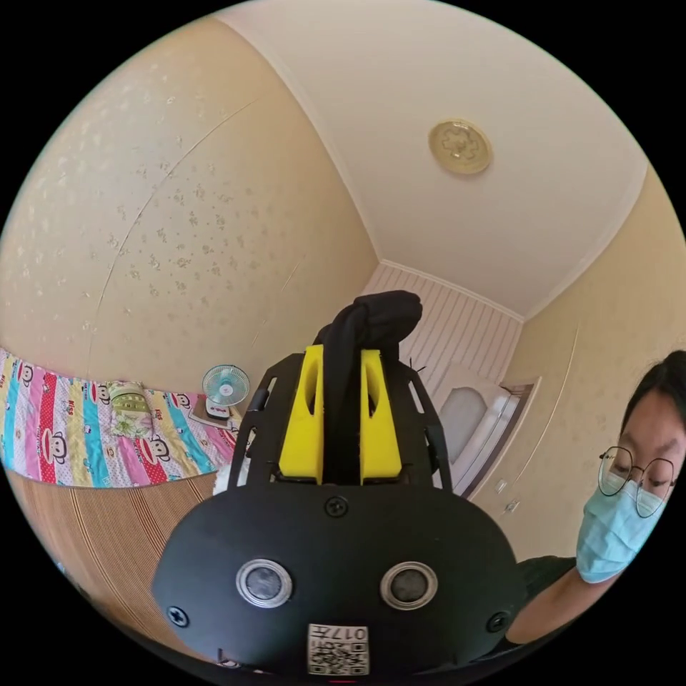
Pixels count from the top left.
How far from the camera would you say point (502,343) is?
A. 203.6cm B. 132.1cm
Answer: A
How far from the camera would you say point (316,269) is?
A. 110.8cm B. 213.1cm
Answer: B
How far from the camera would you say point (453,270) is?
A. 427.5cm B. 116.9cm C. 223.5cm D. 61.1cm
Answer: C
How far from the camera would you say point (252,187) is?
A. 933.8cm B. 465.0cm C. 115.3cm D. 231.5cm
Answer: C
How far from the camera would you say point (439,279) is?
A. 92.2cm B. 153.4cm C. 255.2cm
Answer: C
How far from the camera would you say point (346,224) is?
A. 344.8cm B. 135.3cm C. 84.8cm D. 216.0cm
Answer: D
